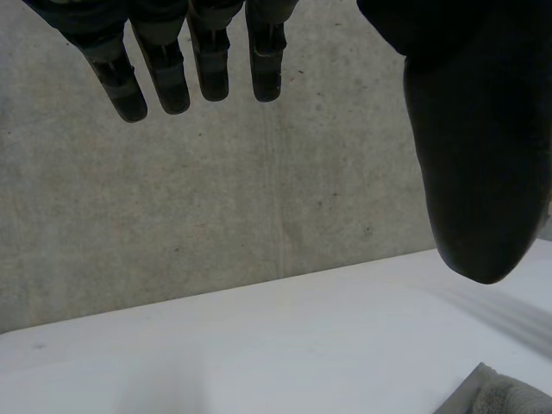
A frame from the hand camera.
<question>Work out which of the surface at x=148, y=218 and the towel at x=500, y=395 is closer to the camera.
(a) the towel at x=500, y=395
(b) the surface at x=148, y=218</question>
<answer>a</answer>
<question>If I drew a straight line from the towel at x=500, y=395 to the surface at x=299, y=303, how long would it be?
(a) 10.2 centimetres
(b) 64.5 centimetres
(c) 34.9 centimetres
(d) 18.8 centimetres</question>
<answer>c</answer>
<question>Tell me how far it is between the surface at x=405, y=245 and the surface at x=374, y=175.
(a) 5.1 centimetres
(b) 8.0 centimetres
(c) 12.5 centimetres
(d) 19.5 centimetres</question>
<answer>d</answer>
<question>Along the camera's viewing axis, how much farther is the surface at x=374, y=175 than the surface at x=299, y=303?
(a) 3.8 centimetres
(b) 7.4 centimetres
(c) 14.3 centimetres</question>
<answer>c</answer>
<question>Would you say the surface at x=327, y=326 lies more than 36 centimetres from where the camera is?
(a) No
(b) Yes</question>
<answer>b</answer>
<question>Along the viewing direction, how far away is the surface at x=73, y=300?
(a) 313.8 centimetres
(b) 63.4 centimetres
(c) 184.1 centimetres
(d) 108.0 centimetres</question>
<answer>b</answer>
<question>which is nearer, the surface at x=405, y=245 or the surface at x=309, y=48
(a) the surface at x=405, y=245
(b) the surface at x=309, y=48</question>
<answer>b</answer>
